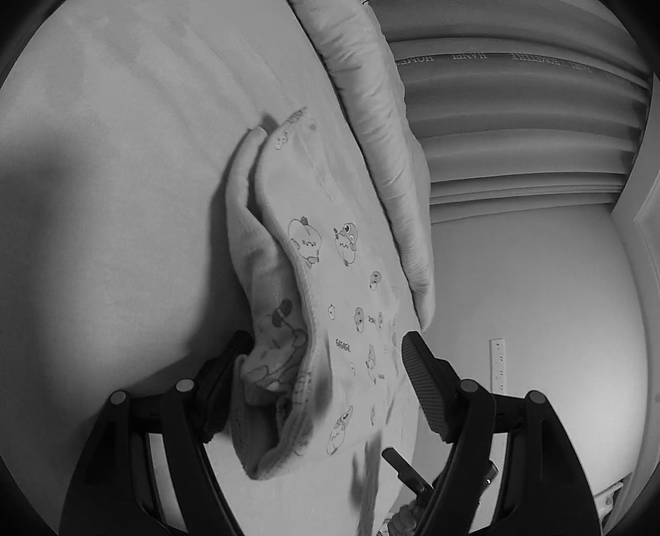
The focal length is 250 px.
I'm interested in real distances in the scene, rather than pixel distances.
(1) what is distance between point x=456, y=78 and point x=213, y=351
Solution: 0.977 m
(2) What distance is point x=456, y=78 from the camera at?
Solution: 0.593 m
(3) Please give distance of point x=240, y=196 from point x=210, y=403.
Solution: 0.095 m
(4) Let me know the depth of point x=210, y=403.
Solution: 0.074 m
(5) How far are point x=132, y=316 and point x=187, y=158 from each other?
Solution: 0.083 m
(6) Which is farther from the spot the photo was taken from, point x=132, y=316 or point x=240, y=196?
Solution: point x=240, y=196
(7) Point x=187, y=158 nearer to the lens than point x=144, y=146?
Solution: nope
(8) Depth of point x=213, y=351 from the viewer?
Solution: 0.119 m
